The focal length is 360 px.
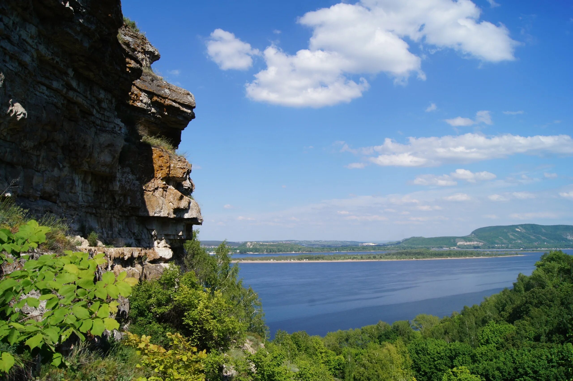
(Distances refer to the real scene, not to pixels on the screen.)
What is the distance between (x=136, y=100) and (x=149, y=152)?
8.75 ft

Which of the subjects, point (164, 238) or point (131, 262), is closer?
point (131, 262)

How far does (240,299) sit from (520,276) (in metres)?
54.4

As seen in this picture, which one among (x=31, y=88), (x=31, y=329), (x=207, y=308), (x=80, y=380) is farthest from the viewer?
(x=207, y=308)

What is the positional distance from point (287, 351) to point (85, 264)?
25.8 m

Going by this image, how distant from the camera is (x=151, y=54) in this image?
19.5 metres

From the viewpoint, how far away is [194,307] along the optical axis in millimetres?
13555

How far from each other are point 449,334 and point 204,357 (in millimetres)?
52308

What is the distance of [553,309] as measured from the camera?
4481cm

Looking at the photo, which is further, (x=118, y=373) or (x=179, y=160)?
(x=179, y=160)

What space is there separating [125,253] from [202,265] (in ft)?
44.6

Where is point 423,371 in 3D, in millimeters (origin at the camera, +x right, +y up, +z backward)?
(15132, -19986, -39312)

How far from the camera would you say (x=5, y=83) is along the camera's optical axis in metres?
8.95

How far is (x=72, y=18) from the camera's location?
35.9ft

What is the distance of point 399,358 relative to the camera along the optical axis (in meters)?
39.5

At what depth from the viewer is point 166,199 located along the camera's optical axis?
56.4 feet

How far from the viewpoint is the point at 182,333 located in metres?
13.6

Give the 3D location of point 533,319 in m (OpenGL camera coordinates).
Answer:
(31.41, -16.37, -45.38)

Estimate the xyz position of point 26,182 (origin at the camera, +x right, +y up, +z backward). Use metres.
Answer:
(-7.72, 0.25, -10.60)

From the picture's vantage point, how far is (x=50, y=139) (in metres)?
11.4

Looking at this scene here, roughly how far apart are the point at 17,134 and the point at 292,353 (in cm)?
2634

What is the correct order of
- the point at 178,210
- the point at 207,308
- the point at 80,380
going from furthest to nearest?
the point at 178,210 → the point at 207,308 → the point at 80,380

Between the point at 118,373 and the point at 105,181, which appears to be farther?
the point at 105,181
